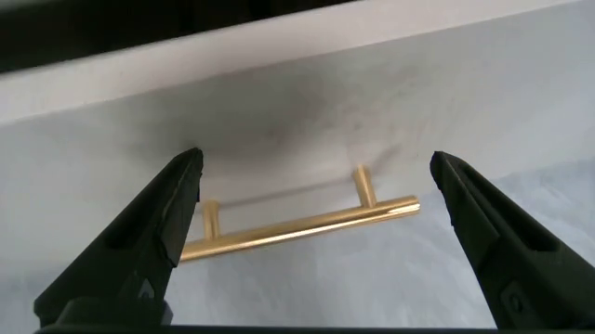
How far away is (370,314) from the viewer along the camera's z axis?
571mm

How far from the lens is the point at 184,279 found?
62.5 centimetres

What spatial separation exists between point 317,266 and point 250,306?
151mm

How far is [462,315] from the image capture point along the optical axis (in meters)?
0.564

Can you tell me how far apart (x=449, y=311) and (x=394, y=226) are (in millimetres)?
180

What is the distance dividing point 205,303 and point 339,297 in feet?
0.869

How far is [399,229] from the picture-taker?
0.622 meters

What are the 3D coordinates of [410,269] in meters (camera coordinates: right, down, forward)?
(0.222, 0.202, 0.595)

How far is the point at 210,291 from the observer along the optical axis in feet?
2.004

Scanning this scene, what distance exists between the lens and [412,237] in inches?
24.22

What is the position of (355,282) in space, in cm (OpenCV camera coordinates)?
(11.4, 22.6, 59.2)

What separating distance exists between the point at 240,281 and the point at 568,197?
695mm

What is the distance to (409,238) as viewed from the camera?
2.017 feet

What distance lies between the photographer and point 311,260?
613mm

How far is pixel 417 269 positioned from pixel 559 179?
0.365 meters

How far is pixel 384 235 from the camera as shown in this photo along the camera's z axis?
0.620m

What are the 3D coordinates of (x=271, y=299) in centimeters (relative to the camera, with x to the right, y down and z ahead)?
(-5.1, 26.0, 59.3)

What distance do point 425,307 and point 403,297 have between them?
0.042m
